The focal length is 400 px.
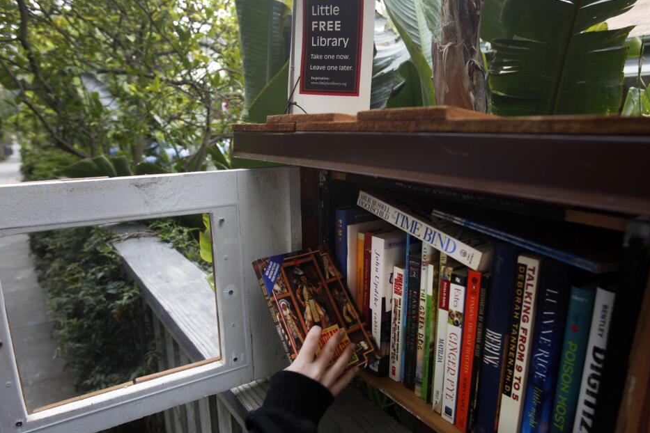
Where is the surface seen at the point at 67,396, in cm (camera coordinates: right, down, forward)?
(-102, 72, 165)

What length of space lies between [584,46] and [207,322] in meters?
1.26

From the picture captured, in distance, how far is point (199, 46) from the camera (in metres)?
2.51

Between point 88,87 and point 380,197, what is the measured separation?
3654 millimetres

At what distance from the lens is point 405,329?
76 cm

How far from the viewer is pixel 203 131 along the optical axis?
2906mm

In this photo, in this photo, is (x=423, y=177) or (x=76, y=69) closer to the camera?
(x=423, y=177)

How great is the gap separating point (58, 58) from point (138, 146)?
0.67m

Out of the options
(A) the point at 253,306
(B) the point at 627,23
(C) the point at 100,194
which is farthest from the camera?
(B) the point at 627,23

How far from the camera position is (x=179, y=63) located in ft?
8.07

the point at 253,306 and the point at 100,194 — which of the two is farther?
the point at 253,306

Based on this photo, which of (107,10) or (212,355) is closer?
(212,355)

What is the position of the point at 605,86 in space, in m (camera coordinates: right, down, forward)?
(0.55, -0.25, 0.74)

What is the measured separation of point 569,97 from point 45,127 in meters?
2.93

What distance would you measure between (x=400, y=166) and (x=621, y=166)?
9.2 inches

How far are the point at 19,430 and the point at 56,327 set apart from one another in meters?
1.84

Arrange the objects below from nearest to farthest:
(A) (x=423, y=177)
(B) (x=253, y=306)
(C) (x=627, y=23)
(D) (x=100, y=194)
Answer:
1. (A) (x=423, y=177)
2. (D) (x=100, y=194)
3. (B) (x=253, y=306)
4. (C) (x=627, y=23)

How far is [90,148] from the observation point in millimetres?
3015

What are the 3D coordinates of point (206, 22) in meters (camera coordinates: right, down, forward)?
(-0.66, -1.09, 2.36)

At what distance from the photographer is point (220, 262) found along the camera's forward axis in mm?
905

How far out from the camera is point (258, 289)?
0.96m

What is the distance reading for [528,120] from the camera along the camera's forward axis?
0.35 metres

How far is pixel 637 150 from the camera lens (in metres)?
0.28
